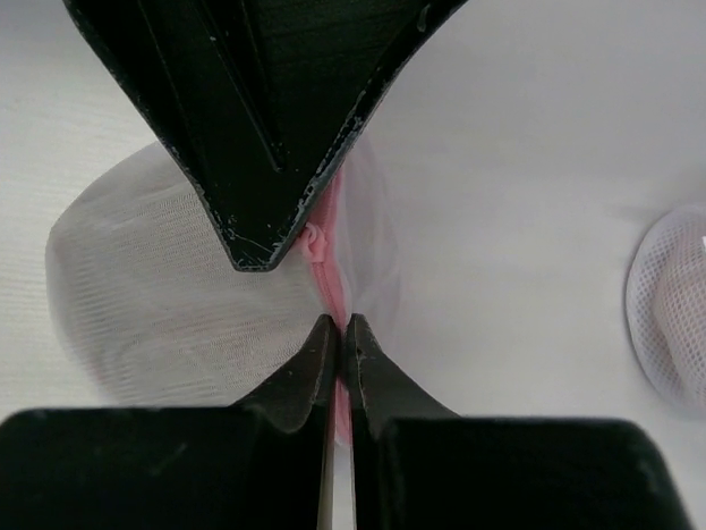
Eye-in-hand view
> Work out how far pixel (465,240) is from pixel (600,334). In centimetres, please.
13.2 centimeters
> Work out how far pixel (629,259) is from pixel (563,398). In centimetres, please.
12.4 centimeters
> Work out how far pixel (283,177) is from pixel (183,72). In centimetres, please.
2.9 centimeters
> Depth reading at pixel (563,398) in centimetres?
32.0 centimeters
> the depth at pixel (283,177) in centimetres?
9.9 centimeters
